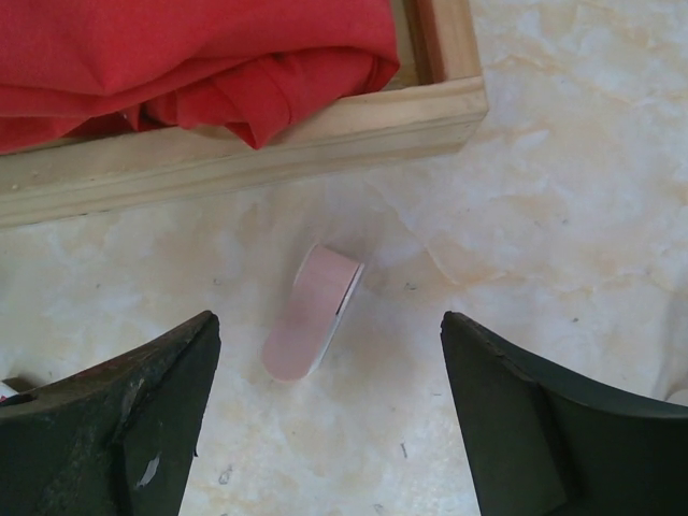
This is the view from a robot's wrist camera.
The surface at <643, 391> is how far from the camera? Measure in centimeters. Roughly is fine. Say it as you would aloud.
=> twenty-one centimetres
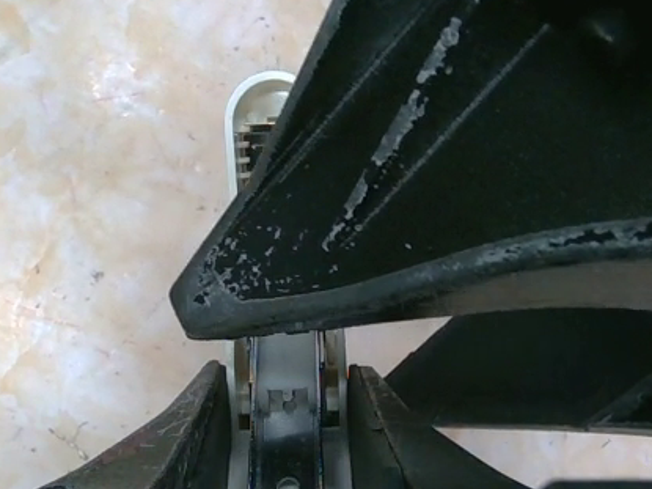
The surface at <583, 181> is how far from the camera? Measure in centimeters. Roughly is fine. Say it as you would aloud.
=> seven centimetres
